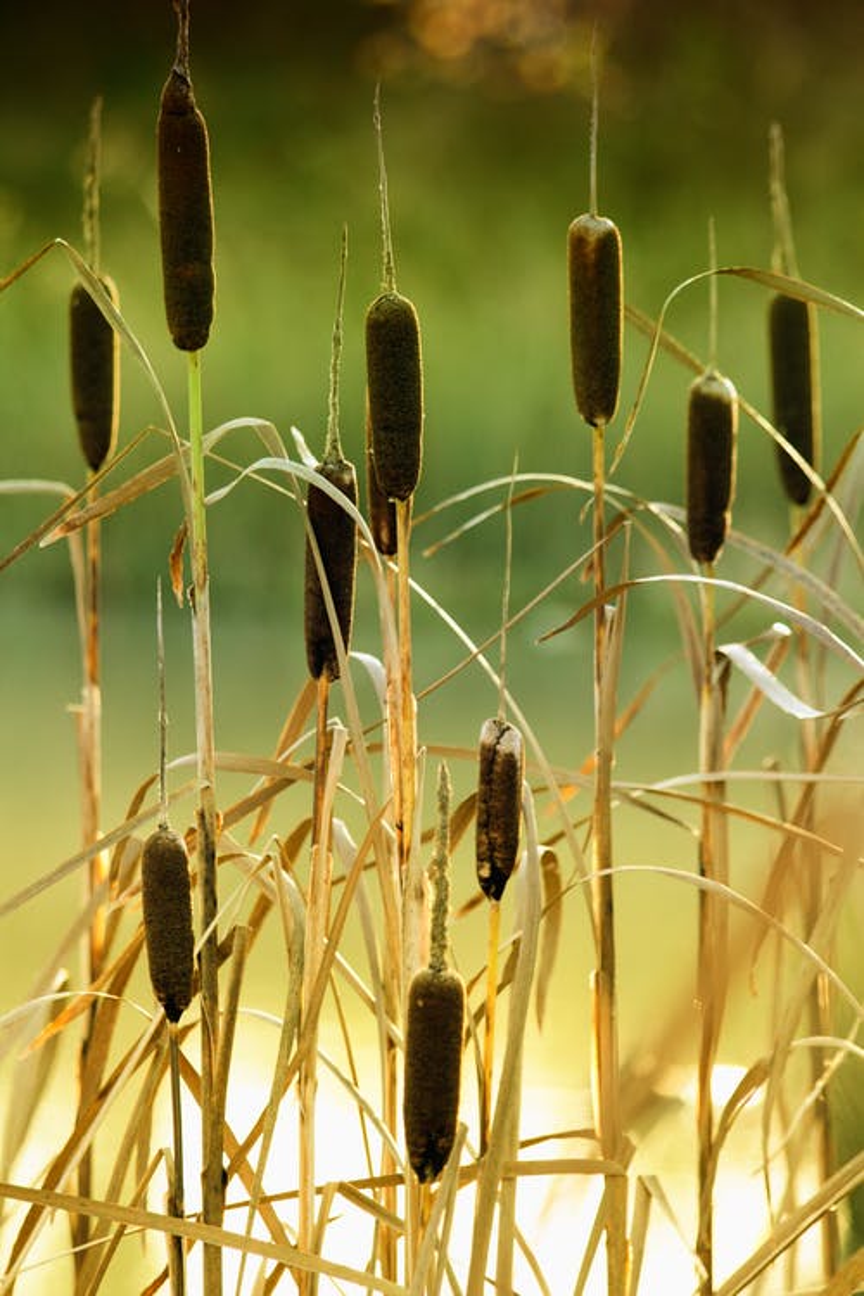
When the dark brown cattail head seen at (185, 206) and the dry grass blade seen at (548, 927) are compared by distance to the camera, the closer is the dark brown cattail head.
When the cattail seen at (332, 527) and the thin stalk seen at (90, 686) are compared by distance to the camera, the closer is the cattail.
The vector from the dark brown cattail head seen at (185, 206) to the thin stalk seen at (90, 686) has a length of 2 feet.
